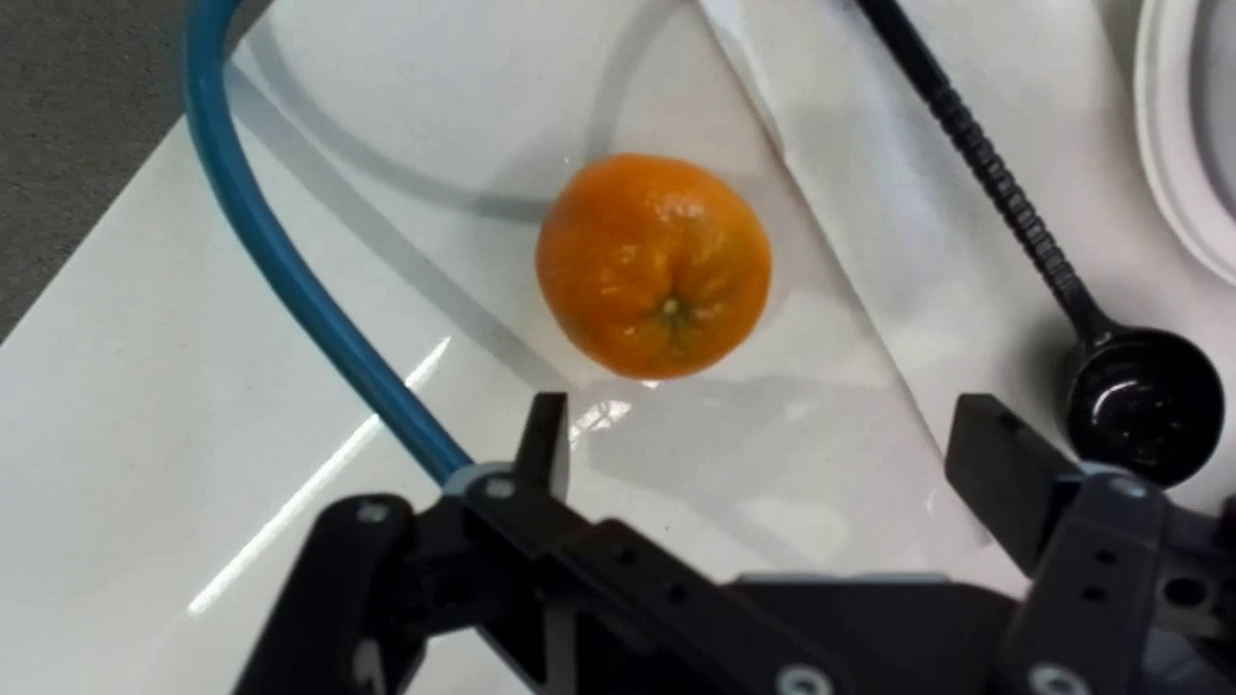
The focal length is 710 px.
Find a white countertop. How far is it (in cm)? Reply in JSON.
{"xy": [126, 434], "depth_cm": 19.8}
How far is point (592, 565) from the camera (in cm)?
9.0
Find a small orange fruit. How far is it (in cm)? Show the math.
Position in the image: (652, 264)
Opposite edges: (558, 196), (747, 337)
Size in the image = sqrt((747 - 558)^2 + (337 - 196)^2) = 236 px
Actual size ≈ 5.5 cm
Distance = focal length * actual size / size in the image = 710 * 5.5 / 236 = 16.5 cm
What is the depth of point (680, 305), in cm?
15.8
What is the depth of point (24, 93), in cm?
87.6
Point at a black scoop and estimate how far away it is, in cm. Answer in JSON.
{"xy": [1145, 404], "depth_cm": 18.9}
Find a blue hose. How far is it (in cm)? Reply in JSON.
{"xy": [290, 289], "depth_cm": 13.7}
